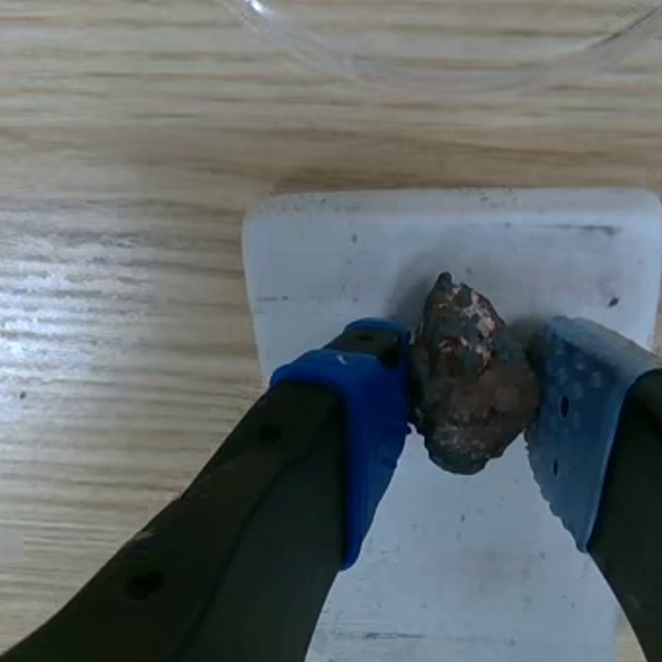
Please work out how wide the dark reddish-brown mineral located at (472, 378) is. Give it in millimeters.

20 mm

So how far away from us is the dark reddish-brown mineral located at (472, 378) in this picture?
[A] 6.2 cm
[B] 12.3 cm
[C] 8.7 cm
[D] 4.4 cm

[B]

